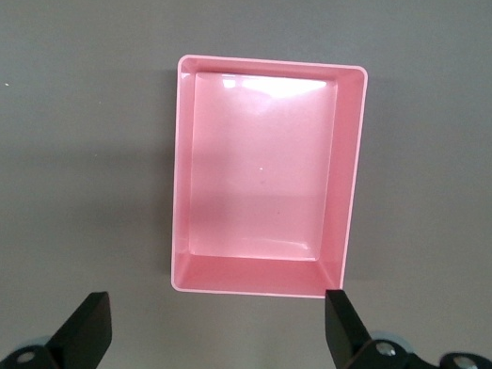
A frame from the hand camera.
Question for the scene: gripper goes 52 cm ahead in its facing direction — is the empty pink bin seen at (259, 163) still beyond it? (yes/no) No
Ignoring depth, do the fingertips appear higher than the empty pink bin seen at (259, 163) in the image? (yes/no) No
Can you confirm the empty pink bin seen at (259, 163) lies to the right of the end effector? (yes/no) Yes
